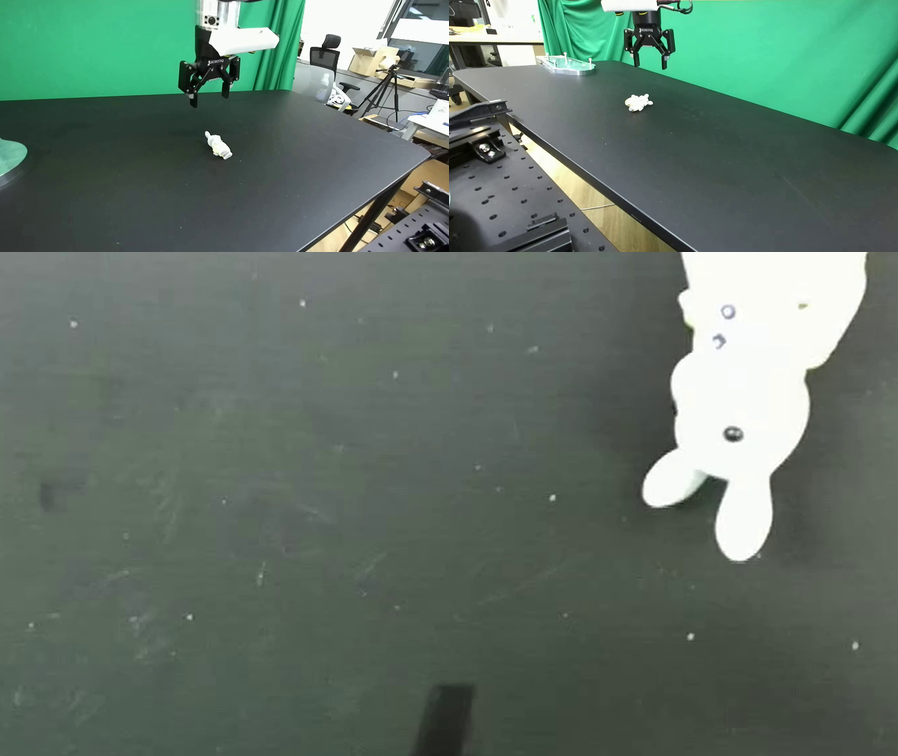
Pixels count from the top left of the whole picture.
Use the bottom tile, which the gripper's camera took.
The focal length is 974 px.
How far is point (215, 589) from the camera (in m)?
0.298
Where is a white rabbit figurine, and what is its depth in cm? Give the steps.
Position in the image: (768, 294)
Opposite edges: (681, 310), (833, 353)
Apparent span = √((833 - 681)² + (353 - 310)²) = 158 px
Actual span ≈ 3.7 cm
Depth = focal length · actual span / apparent span = 974 · 3.7 / 158 = 22.8 cm
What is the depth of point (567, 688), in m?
0.298
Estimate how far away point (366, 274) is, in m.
0.251
